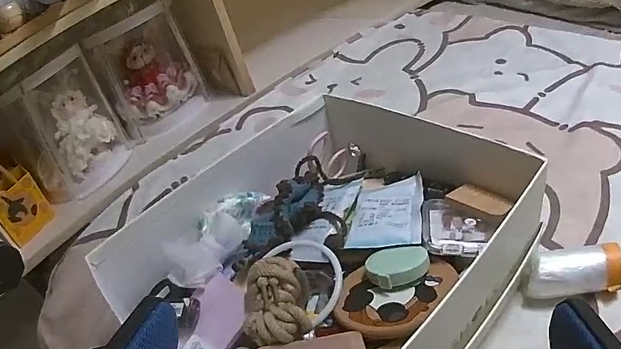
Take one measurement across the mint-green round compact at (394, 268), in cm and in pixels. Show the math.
True size: about 4.8 cm
Edge pixels: (365, 273), (429, 263)
Size in pixels = sqrt((429 - 365)^2 + (273 - 263)^2) = 65 px
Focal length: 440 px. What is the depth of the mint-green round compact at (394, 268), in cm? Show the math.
Distance = focal length * true size / size in pixels = 440 * 4.8 / 65 = 32.5 cm
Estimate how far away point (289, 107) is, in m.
0.698
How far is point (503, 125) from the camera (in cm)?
58.9
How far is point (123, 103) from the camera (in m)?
0.664
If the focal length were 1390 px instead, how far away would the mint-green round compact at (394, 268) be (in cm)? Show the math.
Distance = focal length * true size / size in pixels = 1390 * 4.8 / 65 = 102.6 cm
